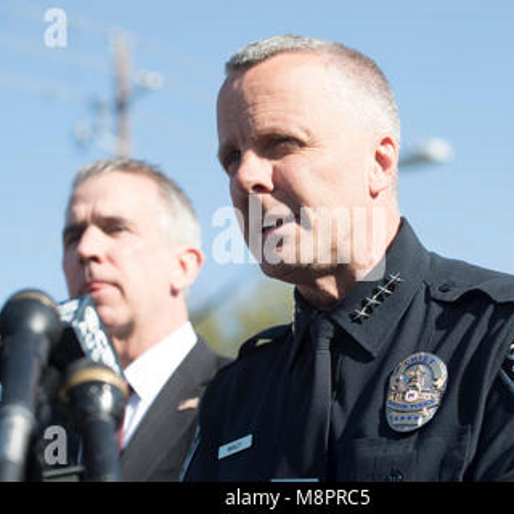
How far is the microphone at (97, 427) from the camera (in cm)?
219.3
